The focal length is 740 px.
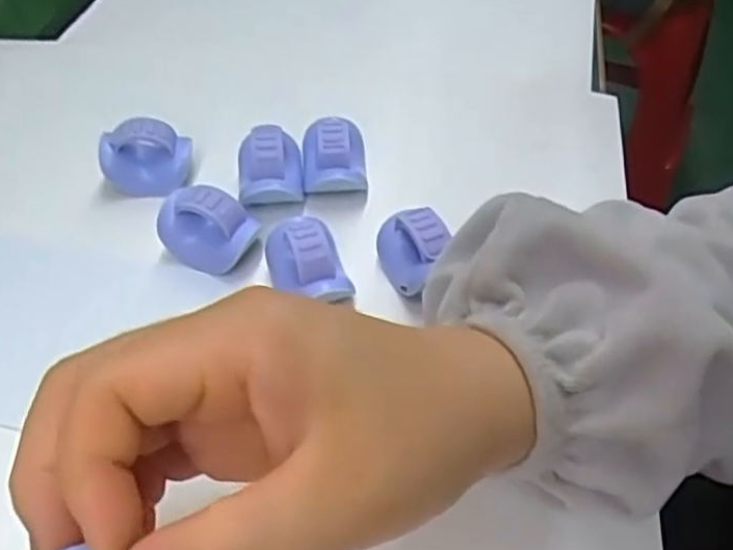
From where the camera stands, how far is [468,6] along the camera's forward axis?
1121mm

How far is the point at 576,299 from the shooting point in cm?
21.0

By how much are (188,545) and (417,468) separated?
5.3cm

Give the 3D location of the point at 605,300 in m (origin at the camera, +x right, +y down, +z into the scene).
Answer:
(0.067, 0.007, 0.207)

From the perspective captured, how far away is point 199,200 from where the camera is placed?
309mm

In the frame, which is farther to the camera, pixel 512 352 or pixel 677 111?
pixel 677 111

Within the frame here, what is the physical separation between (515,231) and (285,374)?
9.1cm

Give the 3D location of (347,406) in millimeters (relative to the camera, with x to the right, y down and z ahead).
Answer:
(-4, 29, 167)

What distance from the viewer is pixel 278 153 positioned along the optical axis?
1.106 ft

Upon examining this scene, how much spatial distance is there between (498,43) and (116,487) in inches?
46.54

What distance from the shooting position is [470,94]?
4.697 feet

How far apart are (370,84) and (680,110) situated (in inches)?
20.85

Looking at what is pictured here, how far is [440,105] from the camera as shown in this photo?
4.822 ft

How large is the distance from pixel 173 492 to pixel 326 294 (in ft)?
0.351

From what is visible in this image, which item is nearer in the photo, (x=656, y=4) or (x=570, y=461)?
(x=570, y=461)

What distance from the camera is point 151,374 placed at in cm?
16.6

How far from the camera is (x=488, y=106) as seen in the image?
144.6 centimetres

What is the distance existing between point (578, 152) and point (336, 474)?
1.568 meters

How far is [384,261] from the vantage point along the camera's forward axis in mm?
322

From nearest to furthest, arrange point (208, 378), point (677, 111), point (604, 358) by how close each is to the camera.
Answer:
point (208, 378)
point (604, 358)
point (677, 111)

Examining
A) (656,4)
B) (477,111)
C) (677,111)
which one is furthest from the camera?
(477,111)

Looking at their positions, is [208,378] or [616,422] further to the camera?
[616,422]

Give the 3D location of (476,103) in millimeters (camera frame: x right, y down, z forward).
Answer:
(214, -334, 1447)
